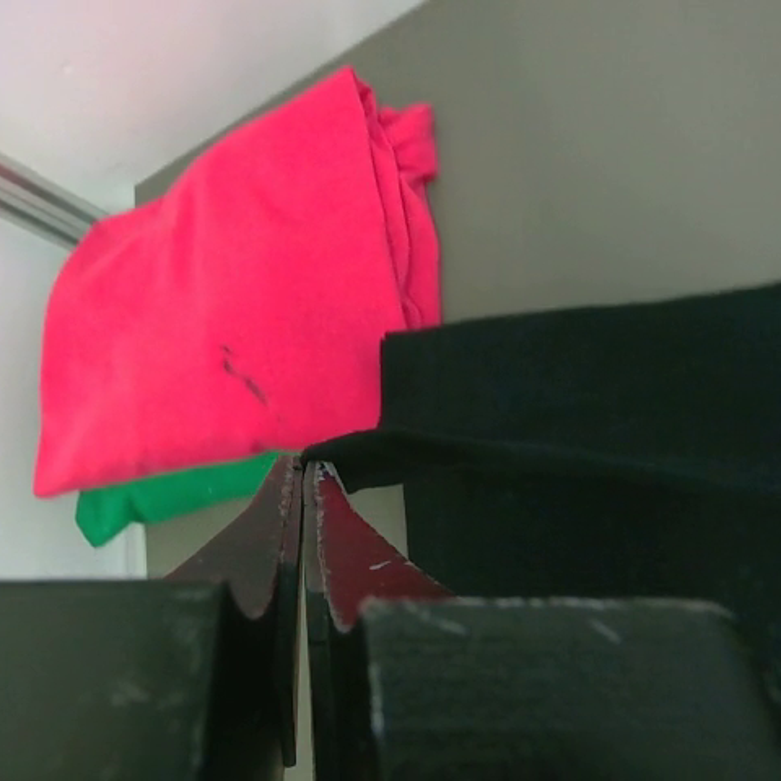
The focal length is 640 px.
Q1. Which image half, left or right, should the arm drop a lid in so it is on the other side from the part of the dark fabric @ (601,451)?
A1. Left.

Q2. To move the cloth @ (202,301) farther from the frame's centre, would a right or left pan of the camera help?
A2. Right.

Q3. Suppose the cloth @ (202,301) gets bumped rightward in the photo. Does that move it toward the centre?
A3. Yes.

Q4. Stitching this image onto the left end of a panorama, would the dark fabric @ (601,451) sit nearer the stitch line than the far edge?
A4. Yes.

